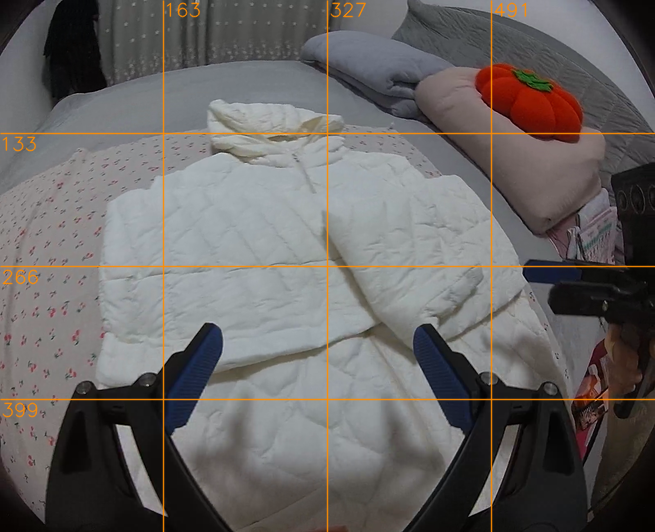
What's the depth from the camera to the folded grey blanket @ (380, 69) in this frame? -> About 59.7 cm.
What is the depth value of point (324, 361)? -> About 18.8 cm.
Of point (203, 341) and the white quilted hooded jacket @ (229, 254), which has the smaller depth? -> Point (203, 341).
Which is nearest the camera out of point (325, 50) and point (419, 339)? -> Point (419, 339).
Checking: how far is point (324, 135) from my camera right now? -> About 41.9 cm.
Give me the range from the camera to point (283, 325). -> About 18.8 cm.
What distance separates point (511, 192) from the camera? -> About 44.7 cm.
